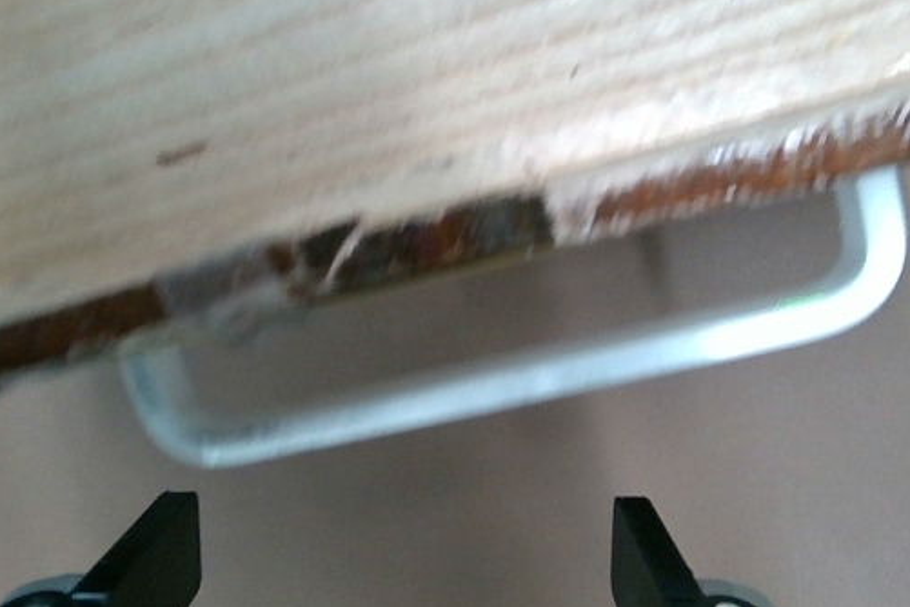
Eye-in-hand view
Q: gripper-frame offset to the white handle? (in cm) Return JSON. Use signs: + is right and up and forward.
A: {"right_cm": -5.1, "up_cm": 1.6, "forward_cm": 0.6}
